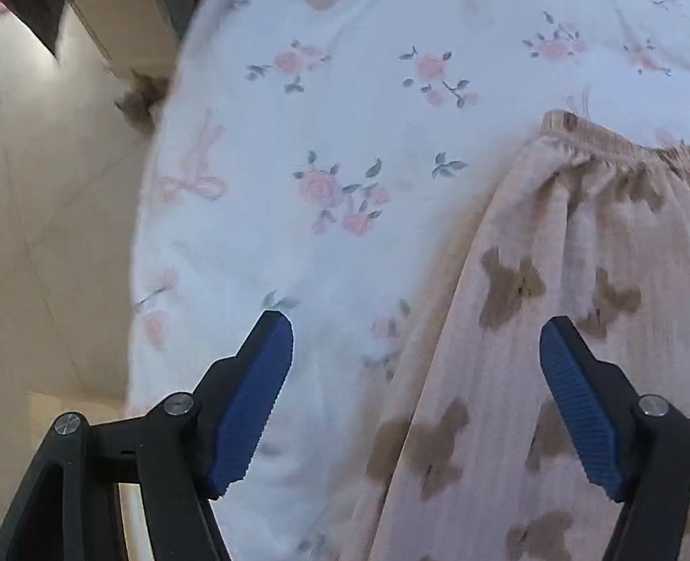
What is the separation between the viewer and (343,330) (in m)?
0.204

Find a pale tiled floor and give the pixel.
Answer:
[18, 184]

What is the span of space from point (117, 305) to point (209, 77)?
64.4 cm

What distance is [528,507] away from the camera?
181mm

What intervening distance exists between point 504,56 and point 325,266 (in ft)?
0.636

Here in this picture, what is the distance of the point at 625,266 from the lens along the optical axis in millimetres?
191

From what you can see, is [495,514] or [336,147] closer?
[495,514]

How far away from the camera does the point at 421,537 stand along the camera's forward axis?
0.179 metres

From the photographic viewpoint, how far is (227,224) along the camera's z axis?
0.711 ft

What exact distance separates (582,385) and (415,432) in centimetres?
12.0

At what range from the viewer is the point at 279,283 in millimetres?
208

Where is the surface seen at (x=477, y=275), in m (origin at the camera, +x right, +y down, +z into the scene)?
(0.067, -0.002, 0.205)

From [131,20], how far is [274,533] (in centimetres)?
68.1

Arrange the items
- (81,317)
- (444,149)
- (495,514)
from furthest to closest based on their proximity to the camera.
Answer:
1. (81,317)
2. (444,149)
3. (495,514)

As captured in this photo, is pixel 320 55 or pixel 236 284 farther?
pixel 320 55

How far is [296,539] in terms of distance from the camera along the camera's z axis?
0.187m

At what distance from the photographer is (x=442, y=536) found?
0.179m

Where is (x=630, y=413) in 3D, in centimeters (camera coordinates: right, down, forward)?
(5.4, 2.9, 6.5)
